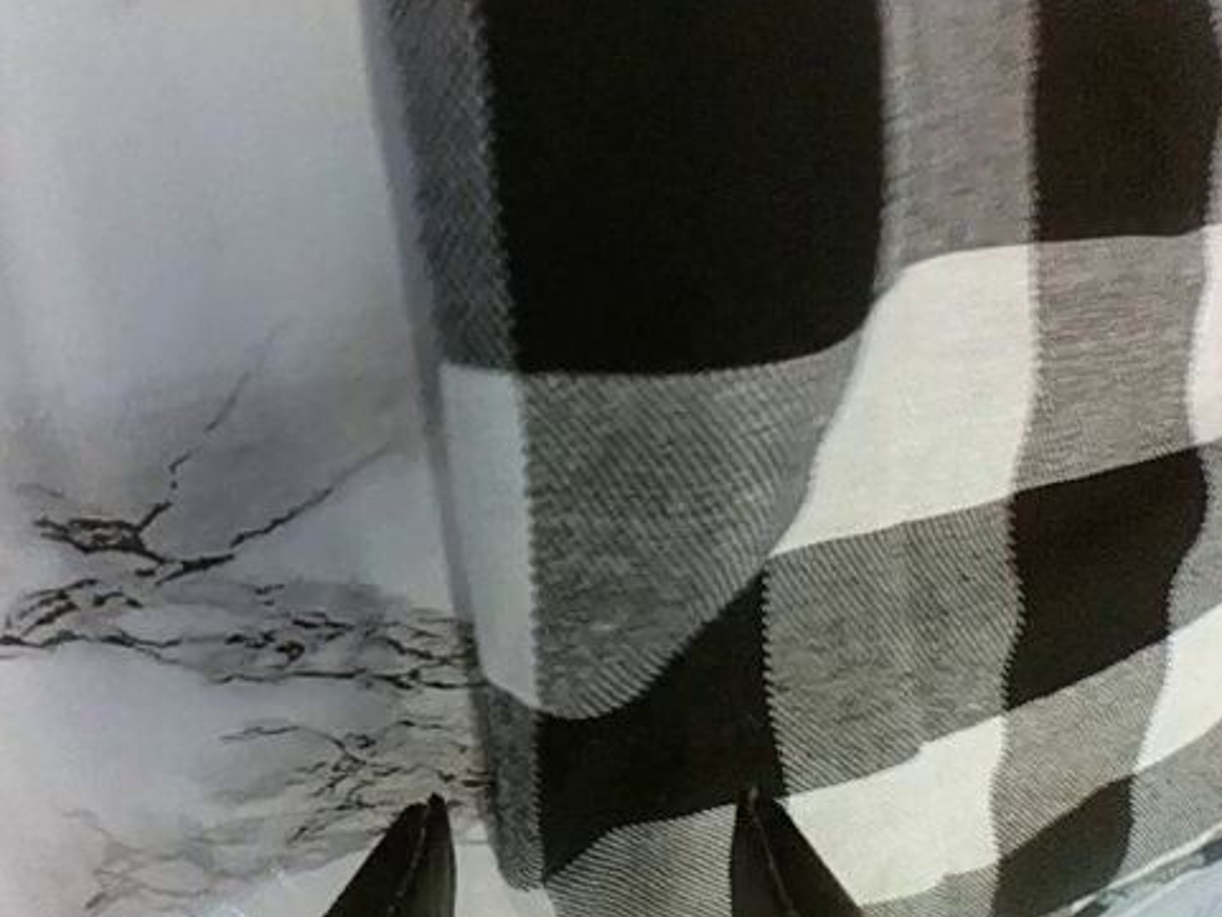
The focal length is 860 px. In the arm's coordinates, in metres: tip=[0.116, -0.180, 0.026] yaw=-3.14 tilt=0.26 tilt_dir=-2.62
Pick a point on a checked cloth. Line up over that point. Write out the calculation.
Checked cloth: pixel (887, 138)
Going straight down, the gripper lands at: (564, 757)
Offset right in the image: about 0.041 m
Offset up in the image: about 0.079 m
Image right, in the arm's axes = (cos(yaw), sin(yaw)) = (cos(-3.14), sin(-3.14)) = (-1.000, -0.002)
Image up, in the arm's axes = (-sin(yaw), cos(yaw)) = (0.002, -1.000)
Move = offset right * image right + offset up * image up = 0.041 * (-1.000, -0.002) + 0.079 * (0.002, -1.000) = (-0.041, -0.079) m
Goal = tip + move = (0.116, -0.180) + (-0.041, -0.079) = (0.075, -0.259) m
Distance to move = sqrt((-0.041)^2 + (-0.079)^2) = 0.089 m
Lined up to begin with (within 0.02 m)? 0.089 >= 0.02, so no
